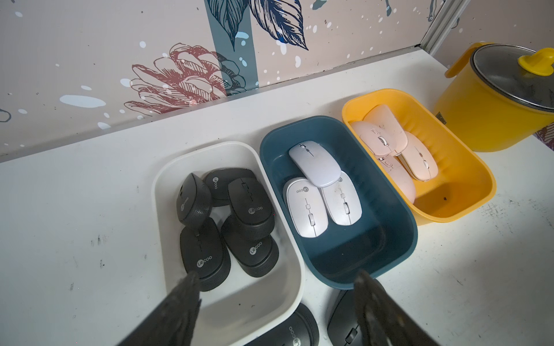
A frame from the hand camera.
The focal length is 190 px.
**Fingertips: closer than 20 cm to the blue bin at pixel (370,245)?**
no

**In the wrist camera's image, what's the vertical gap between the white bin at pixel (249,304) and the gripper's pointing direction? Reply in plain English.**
Relative to where the jaws point in the wrist view, the white bin at pixel (249,304) is 18.8 cm down.

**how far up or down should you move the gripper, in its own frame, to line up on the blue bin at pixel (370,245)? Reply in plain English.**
The TCP, moving up or down in the gripper's frame to center on the blue bin at pixel (370,245), needs to go 15.2 cm down.

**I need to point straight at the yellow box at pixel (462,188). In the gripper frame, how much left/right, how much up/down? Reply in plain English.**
To center the yellow box at pixel (462,188) on the tool axis, the gripper moves 32.9 cm right and 9.4 cm down.

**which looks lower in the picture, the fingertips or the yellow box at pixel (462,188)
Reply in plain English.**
The fingertips are lower in the picture.

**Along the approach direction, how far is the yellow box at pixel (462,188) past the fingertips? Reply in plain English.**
The forward distance from the fingertips along the gripper's axis to the yellow box is 22.7 cm.

